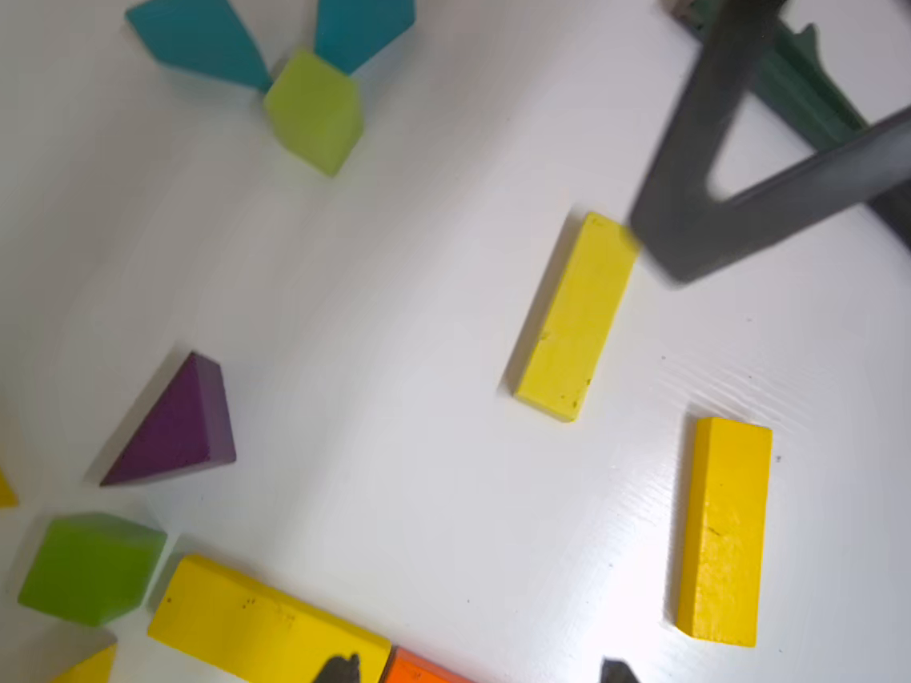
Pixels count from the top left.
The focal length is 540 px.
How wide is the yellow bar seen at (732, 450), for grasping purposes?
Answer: about 3.3 cm
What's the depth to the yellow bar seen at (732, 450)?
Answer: about 24.0 cm
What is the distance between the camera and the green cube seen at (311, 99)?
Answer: about 22.9 cm
